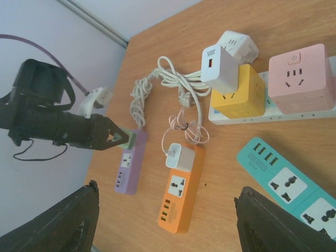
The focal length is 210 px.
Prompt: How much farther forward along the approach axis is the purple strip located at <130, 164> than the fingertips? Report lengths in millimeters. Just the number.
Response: 332

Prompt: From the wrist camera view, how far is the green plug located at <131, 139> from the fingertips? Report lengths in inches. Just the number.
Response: 15.6

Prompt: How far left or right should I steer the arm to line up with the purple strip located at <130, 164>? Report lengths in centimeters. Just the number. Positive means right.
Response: -9.0

